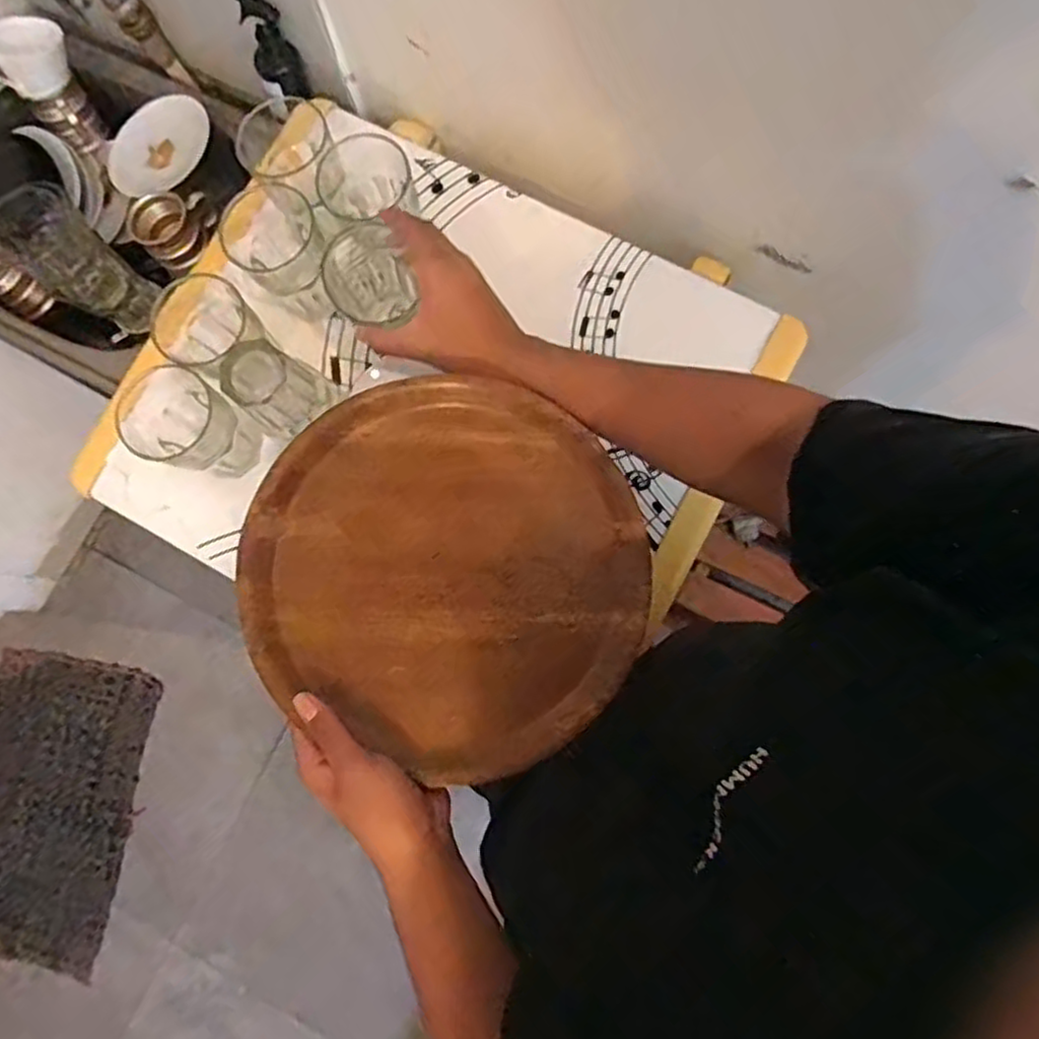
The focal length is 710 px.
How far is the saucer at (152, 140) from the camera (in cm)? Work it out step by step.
Endpoints: (159, 97), (159, 194)
True span ~ 12.5 cm
Span in pixels = 194 - 97 = 97 px
Depth = focal length * true span / span in pixels = 710 * 12.5 / 97 = 91.5 cm
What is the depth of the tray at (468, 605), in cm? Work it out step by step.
Endpoints: (235, 581), (650, 581)
True span ~ 30.6 cm
Span in pixels = 650 - 235 = 415 px
Depth = focal length * true span / span in pixels = 710 * 30.6 / 415 = 52.4 cm
